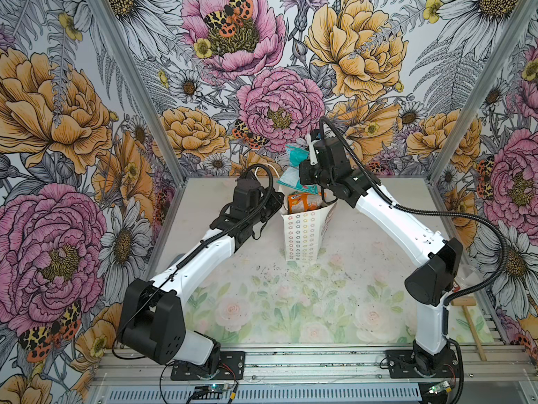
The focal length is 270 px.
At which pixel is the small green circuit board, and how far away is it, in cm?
(215, 391), 72.7 cm
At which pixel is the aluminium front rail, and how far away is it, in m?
(255, 377), 0.748 m
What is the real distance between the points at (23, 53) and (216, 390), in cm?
90.3
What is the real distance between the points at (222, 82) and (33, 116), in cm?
53.3
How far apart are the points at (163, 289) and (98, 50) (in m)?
0.75
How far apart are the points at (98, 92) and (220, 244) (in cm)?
60.9
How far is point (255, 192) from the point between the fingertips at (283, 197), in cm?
20.7
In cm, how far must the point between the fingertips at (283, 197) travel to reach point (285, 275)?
29.1
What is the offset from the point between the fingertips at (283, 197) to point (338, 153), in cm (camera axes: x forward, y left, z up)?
-24.4, -13.6, 9.3
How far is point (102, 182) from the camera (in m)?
0.78
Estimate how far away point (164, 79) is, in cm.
92.2
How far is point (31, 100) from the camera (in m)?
0.56
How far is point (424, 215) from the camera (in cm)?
53.0
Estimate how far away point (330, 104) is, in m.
1.00
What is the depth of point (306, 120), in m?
1.05
